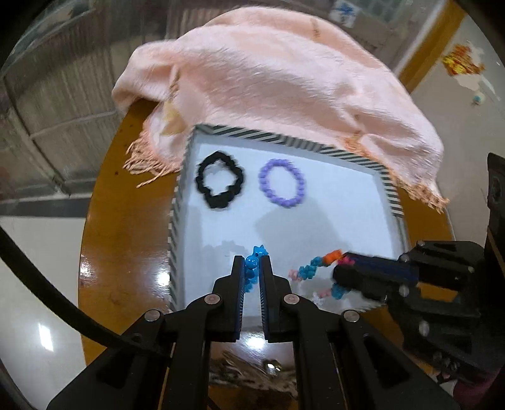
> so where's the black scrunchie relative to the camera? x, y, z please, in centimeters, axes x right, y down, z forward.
(-3.4, -1.3, 21.1)
